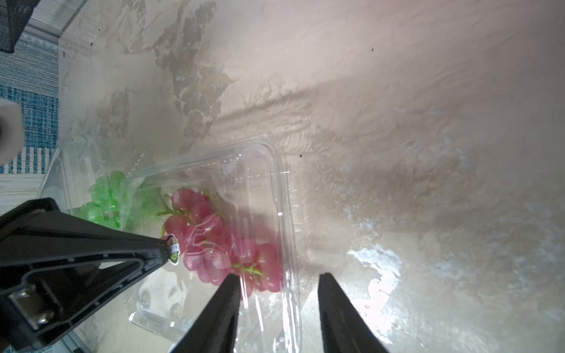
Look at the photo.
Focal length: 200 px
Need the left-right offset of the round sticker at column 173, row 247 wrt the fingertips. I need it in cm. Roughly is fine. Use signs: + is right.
-9
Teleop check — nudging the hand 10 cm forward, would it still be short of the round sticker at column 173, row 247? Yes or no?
No
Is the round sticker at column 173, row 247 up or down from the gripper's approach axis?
down
